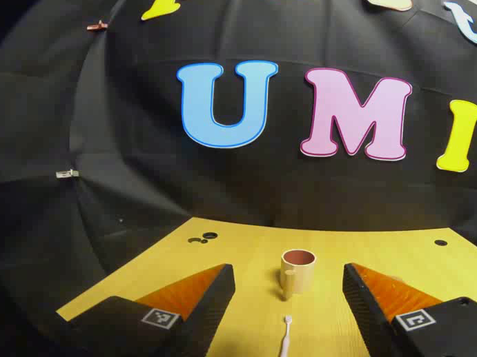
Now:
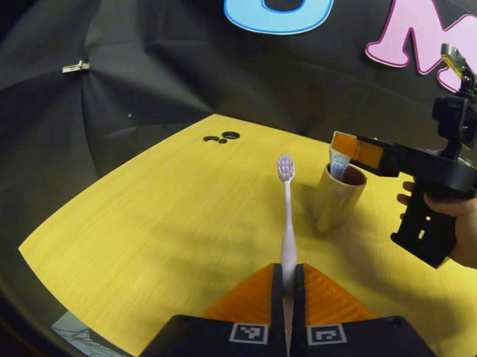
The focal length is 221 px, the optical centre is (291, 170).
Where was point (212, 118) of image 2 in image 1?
[192, 221]
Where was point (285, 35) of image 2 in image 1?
[235, 147]
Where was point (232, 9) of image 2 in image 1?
[189, 126]
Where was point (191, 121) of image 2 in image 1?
[174, 225]
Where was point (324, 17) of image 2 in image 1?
[262, 126]
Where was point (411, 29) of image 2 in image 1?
[333, 118]
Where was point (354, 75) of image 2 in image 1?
[298, 170]
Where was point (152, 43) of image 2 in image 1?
[129, 155]
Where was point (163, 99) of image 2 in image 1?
[147, 206]
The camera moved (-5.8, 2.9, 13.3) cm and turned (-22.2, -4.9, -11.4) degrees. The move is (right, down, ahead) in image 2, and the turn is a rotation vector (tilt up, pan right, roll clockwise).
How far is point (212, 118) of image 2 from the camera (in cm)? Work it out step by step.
Match in image 1: (192, 221)
Lens distortion: too large to triangulate
Depth by eye ≈ 68.5 cm
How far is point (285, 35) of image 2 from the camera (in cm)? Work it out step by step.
Match in image 1: (235, 147)
Lens distortion: too large to triangulate
Depth by eye ≈ 45.5 cm
